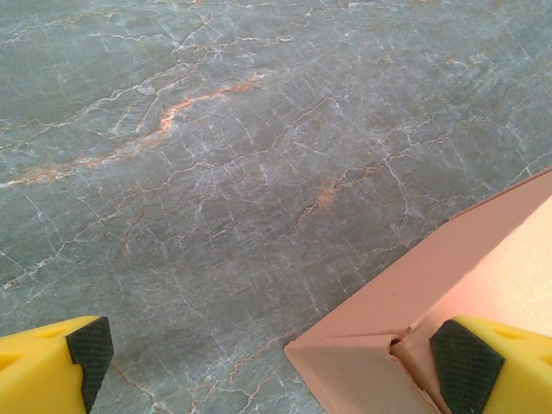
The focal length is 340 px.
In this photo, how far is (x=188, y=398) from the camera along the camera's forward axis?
160 mm

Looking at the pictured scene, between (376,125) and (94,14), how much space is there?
220 millimetres

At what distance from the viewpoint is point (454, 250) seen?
0.550 ft

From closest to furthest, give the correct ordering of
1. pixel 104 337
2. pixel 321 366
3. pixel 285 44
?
1. pixel 104 337
2. pixel 321 366
3. pixel 285 44

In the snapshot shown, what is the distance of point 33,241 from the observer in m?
0.17

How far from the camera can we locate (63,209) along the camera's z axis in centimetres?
17.9

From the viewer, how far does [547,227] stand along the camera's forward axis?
0.14 m

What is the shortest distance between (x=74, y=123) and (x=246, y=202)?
11.2cm

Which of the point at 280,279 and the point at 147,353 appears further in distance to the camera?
the point at 280,279

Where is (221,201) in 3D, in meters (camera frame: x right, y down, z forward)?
(-0.030, -0.004, 0.205)

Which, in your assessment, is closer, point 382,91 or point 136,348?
point 136,348

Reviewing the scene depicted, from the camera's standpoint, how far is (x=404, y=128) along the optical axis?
27.0 centimetres

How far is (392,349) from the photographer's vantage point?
109mm

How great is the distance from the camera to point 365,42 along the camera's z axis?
11.81 inches

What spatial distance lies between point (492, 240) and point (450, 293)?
43 mm

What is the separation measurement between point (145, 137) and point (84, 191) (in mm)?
48

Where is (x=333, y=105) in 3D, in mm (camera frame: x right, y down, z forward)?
(47, -78, 260)

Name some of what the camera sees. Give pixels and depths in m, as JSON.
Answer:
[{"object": "box", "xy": [483, 276], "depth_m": 0.125}]
